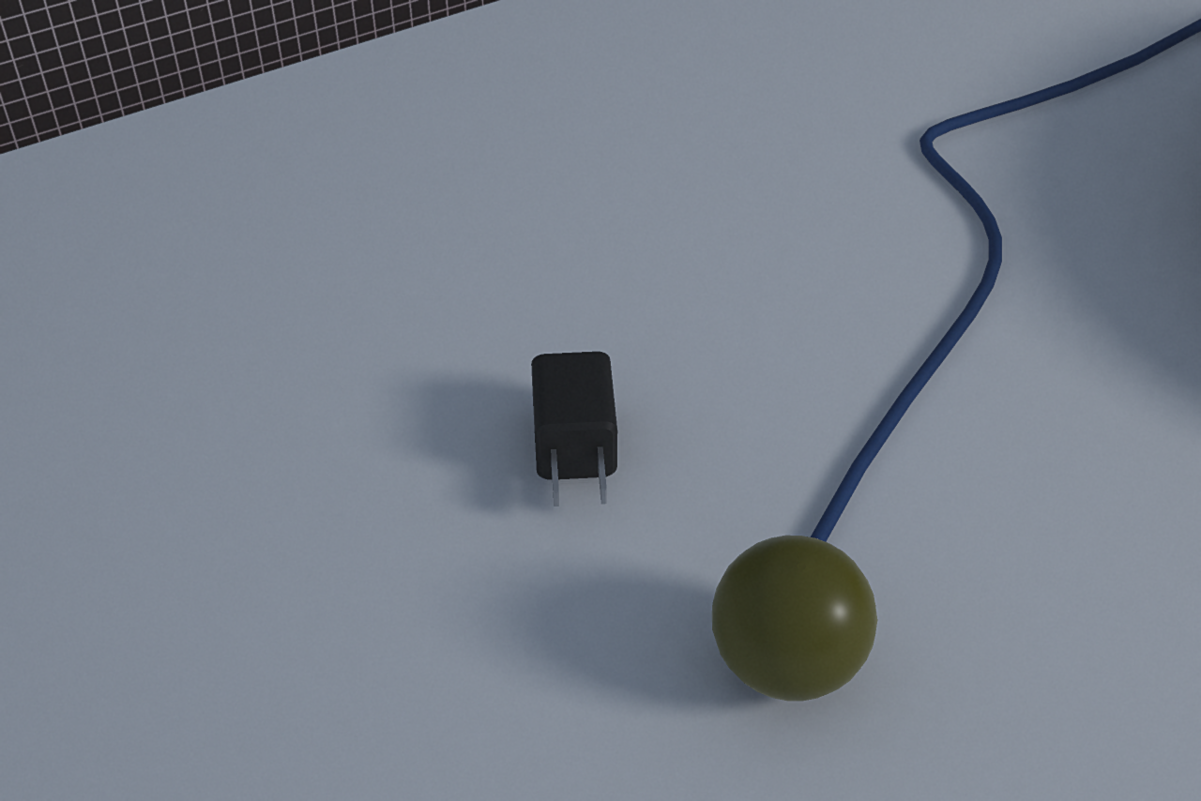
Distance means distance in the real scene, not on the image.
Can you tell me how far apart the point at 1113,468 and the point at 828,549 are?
11.4 centimetres

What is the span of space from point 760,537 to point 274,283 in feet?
0.588

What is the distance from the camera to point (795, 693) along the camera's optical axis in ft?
1.198

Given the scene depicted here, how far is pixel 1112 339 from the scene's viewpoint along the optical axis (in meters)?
0.473

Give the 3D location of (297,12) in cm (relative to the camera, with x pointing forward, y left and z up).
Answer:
(98.4, 19.2, 24.6)

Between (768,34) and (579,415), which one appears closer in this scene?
(579,415)

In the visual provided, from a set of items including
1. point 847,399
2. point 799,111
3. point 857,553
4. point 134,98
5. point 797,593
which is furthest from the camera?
point 134,98

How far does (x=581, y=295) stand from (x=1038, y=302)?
143mm

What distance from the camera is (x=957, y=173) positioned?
524 mm

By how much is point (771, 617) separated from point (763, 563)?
0.014 meters

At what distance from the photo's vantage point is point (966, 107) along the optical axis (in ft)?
1.829

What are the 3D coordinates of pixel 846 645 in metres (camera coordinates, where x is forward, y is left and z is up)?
(0.360, -0.057, -0.057)

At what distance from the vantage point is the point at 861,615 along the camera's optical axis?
36.3 cm

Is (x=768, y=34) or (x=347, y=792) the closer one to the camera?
(x=347, y=792)

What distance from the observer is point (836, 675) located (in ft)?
1.190

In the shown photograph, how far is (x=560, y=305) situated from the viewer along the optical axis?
0.484 metres

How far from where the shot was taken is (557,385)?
42.8cm
